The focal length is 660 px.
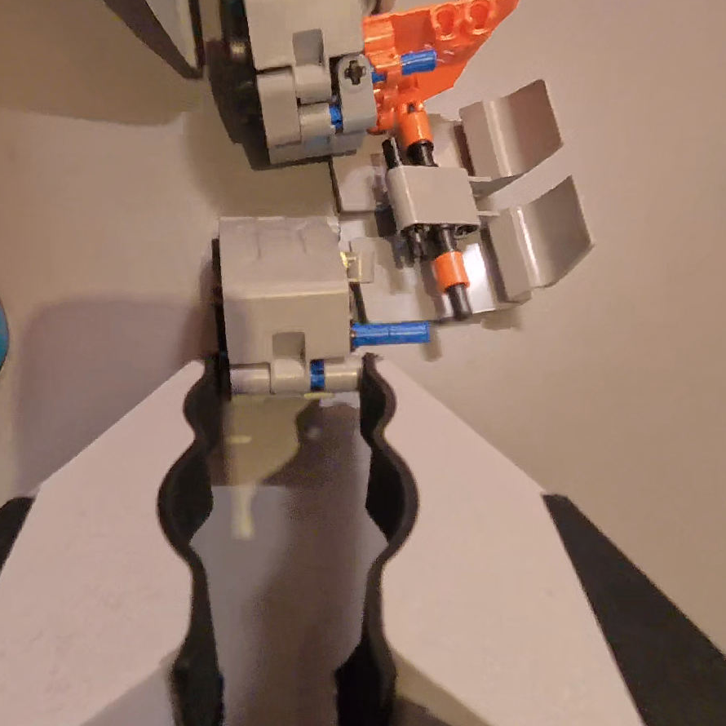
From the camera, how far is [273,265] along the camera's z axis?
0.13 metres

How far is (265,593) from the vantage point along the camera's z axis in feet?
0.49

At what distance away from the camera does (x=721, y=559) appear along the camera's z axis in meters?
0.18

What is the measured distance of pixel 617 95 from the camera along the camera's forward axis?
0.21 meters

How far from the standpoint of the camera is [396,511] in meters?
0.10

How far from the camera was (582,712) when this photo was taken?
0.213 ft

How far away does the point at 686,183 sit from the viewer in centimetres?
20.8

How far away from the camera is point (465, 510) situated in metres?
0.09

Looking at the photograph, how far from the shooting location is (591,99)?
0.21 metres
